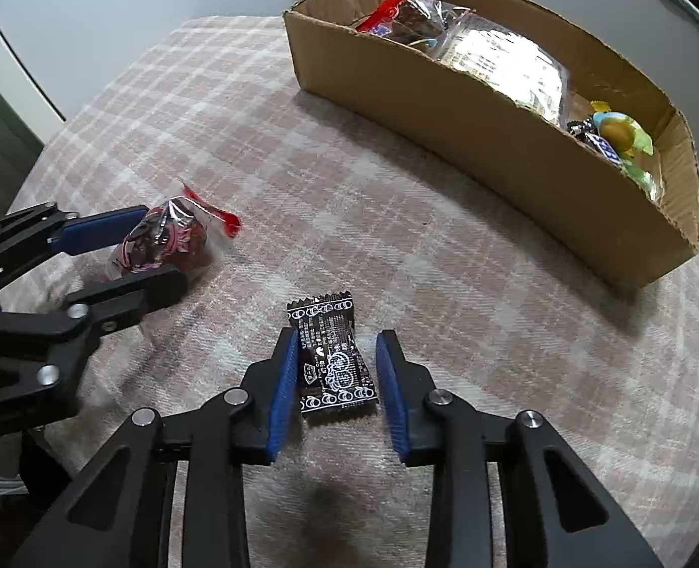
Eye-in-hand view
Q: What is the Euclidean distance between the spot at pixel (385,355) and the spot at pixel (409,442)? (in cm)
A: 3.9 centimetres or so.
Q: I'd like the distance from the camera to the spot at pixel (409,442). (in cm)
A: Somewhere near 7.1 centimetres.
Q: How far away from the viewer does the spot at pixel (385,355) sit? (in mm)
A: About 106 millimetres.
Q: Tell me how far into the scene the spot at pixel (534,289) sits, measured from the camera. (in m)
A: Estimated at 0.131 metres.
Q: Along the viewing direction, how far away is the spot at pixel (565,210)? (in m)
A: Estimated at 0.116 metres.
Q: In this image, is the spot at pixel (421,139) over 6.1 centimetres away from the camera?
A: Yep.
